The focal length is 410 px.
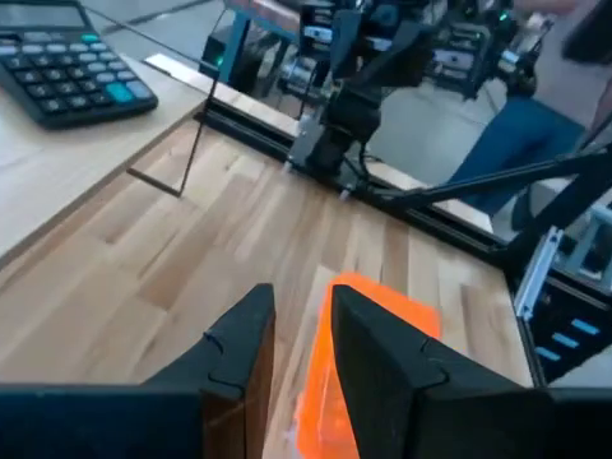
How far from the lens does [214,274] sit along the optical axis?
0.464 meters

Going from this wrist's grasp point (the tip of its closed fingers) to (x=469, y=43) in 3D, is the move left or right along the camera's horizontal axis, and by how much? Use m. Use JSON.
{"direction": "right", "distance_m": 0.152}

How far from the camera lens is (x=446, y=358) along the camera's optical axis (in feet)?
0.225

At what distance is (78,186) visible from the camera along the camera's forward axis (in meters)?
0.279

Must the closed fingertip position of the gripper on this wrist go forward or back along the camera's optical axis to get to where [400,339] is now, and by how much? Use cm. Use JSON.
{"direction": "back", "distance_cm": 3.5}

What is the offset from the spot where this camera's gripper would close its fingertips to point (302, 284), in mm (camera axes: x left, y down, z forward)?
(6, 48, 400)

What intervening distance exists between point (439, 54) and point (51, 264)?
17.03 inches

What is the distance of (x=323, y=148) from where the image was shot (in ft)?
2.260

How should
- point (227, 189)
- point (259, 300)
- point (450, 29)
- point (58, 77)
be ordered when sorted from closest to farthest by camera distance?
point (259, 300)
point (58, 77)
point (450, 29)
point (227, 189)

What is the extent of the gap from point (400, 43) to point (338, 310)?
0.393 meters

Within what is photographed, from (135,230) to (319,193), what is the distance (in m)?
0.316

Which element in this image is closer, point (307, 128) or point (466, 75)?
point (466, 75)

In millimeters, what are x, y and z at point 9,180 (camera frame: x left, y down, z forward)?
(198, -33, 258)

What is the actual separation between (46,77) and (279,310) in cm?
31.8

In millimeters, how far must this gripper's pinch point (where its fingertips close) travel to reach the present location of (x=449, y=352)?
45

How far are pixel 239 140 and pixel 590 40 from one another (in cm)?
48.8

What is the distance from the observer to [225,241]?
0.509m

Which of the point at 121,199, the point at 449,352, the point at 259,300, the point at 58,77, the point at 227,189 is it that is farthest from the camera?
the point at 227,189

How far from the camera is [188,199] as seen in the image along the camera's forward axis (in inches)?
21.27

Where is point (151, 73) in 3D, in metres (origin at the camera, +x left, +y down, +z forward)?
(0.171, -0.172, 0.441)

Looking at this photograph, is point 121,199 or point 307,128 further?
point 307,128

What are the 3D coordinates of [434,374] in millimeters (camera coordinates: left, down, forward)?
(-19, 22, 63)

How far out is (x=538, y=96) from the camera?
39.7 centimetres

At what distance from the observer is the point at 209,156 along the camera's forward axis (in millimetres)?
633

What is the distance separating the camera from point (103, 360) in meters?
0.341

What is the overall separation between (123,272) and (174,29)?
2967 mm

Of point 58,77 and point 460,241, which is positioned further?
point 460,241
